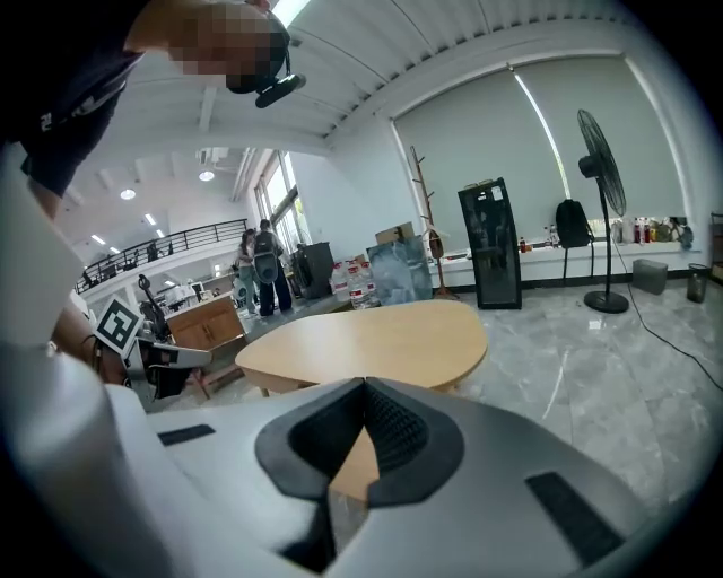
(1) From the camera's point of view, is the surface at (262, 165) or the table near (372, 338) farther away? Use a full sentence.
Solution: Between the table near (372, 338) and the surface at (262, 165), the one lying at greater depth is the surface at (262, 165).
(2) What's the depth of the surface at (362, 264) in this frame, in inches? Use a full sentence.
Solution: The camera is separated from the surface at (362, 264) by 90.4 inches.
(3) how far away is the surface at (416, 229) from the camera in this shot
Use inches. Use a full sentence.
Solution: The camera is separated from the surface at (416, 229) by 83.7 inches.
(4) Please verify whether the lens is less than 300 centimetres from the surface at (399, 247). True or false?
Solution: True.
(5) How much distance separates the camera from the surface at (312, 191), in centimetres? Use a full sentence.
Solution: The surface at (312, 191) has a depth from the camera of 312.9 centimetres.
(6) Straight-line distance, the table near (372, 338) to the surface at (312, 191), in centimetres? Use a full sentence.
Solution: The distance from the table near (372, 338) to the surface at (312, 191) is 358.0 centimetres.
